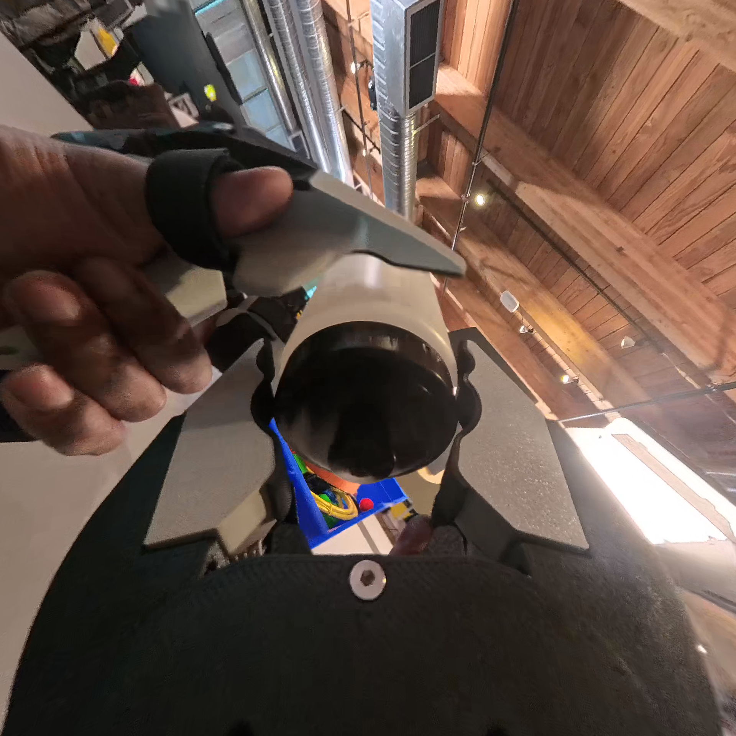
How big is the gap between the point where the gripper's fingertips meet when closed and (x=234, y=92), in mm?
6183

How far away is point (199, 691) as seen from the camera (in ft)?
0.13

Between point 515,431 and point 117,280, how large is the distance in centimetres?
13.4

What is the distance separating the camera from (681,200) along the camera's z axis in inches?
80.18

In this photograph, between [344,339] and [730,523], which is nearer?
[344,339]

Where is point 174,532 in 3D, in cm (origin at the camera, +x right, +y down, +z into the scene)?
(-3.8, 3.2, 6.0)

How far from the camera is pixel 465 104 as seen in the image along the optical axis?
2.86 meters

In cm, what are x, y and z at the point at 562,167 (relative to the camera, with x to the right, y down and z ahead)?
(162.1, -167.2, 257.8)

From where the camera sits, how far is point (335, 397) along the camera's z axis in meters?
0.10

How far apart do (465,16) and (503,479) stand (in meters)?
3.99

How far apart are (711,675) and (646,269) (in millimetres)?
6276

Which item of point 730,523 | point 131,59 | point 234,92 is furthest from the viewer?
point 234,92

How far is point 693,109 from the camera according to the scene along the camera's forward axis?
1751 millimetres

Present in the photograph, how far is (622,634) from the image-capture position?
0.05 m

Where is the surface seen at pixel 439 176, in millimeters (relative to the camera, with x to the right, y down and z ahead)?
(969, -2590, 4185)

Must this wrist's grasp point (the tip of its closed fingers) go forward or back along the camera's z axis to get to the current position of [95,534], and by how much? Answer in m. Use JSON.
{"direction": "back", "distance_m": 0.093}

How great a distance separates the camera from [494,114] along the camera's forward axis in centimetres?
281.4

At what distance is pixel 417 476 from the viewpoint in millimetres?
1964

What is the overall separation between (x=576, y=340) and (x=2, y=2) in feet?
19.30

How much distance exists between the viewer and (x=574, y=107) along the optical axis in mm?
2280

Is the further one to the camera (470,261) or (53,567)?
(470,261)

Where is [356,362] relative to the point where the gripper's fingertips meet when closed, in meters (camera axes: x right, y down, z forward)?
(-0.003, 0.013, -0.058)

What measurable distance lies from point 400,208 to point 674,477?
4.05 metres

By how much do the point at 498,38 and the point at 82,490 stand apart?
375.2 cm

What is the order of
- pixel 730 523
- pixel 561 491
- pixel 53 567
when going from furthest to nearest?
pixel 730 523
pixel 53 567
pixel 561 491

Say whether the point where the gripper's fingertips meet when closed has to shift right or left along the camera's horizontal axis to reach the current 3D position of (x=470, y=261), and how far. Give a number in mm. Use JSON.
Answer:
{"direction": "right", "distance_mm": 1361}
